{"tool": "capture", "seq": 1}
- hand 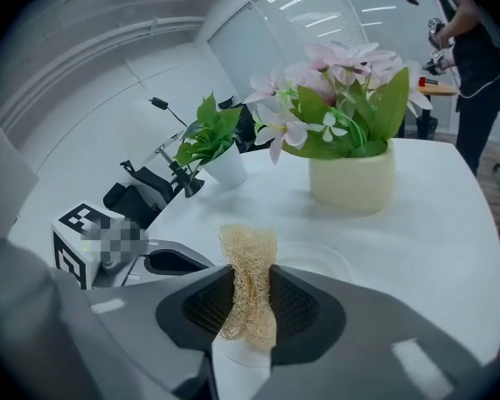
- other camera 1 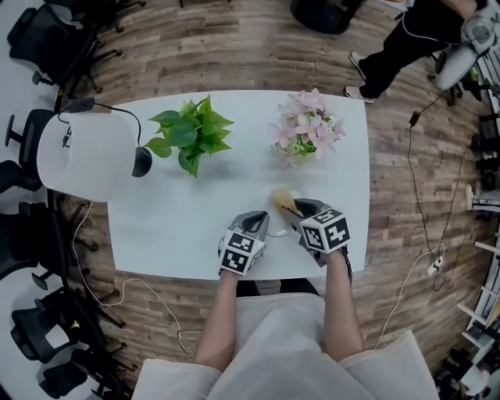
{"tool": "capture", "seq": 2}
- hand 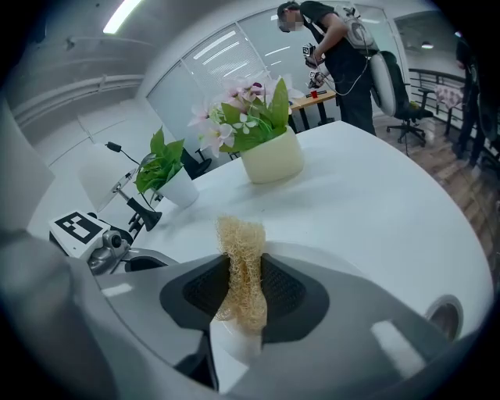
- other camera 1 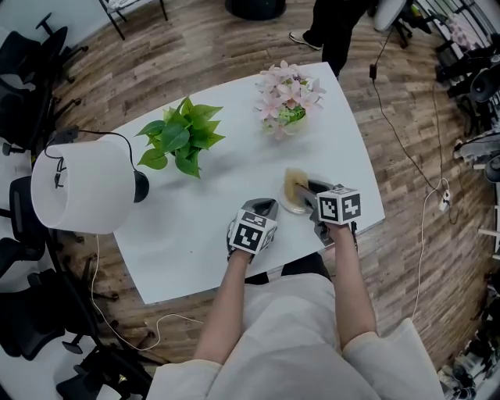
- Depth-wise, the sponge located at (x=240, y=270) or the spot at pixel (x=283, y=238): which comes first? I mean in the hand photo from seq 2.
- The sponge located at (x=240, y=270).
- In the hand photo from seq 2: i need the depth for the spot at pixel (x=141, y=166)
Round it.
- Around 0.25 m.
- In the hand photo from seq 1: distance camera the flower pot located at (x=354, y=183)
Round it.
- Around 0.13 m.
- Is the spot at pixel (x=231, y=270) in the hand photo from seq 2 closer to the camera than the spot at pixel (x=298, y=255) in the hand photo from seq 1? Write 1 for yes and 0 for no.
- 1
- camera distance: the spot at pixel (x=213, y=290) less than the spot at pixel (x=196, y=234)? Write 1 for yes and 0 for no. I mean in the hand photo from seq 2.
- 1
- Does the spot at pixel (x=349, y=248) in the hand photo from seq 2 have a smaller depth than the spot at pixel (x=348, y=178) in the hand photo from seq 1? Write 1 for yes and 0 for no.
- 1
